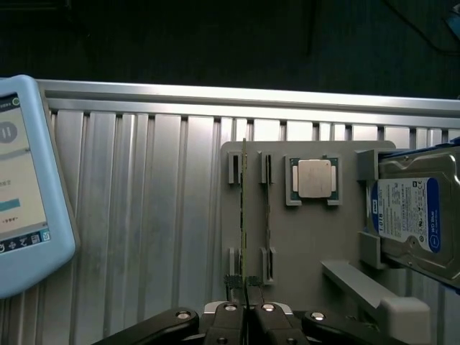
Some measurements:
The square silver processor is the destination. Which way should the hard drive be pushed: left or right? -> left
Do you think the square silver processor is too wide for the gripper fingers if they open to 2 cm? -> yes
